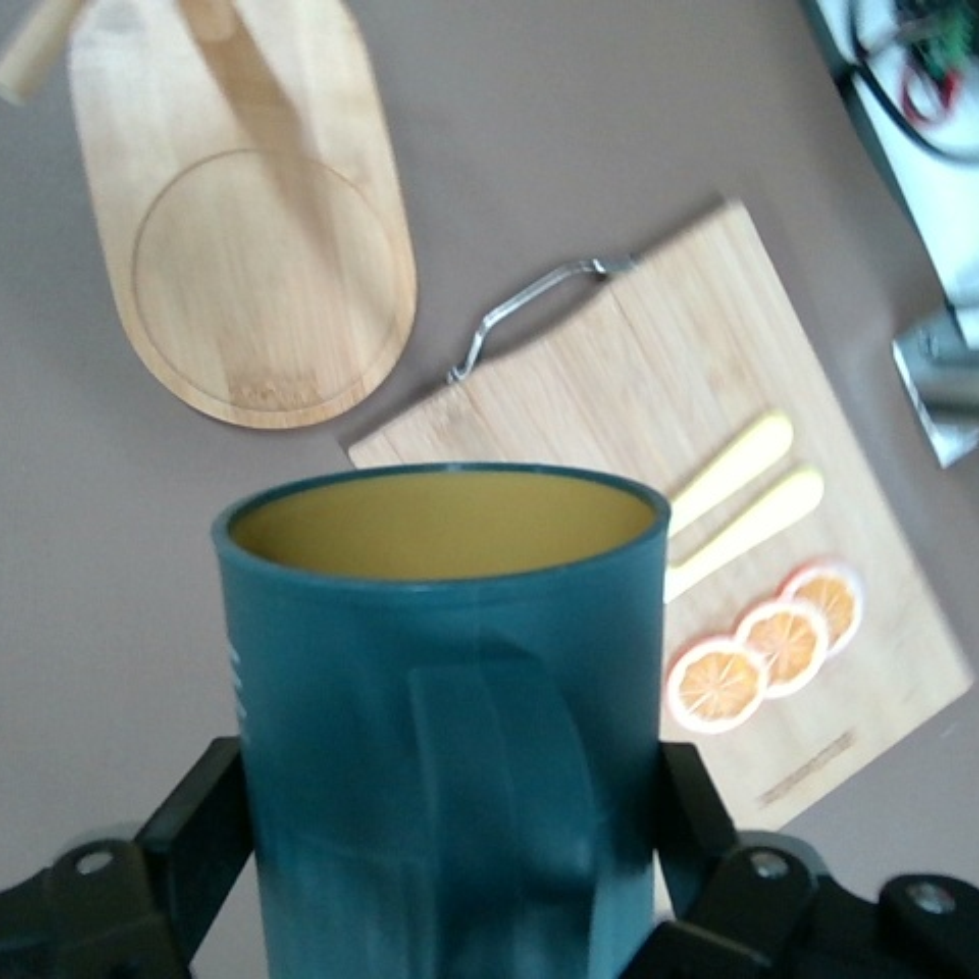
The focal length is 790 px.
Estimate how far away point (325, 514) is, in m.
0.159
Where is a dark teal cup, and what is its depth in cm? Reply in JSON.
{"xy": [445, 627], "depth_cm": 10.5}
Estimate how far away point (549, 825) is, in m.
0.115
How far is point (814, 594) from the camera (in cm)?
44.6
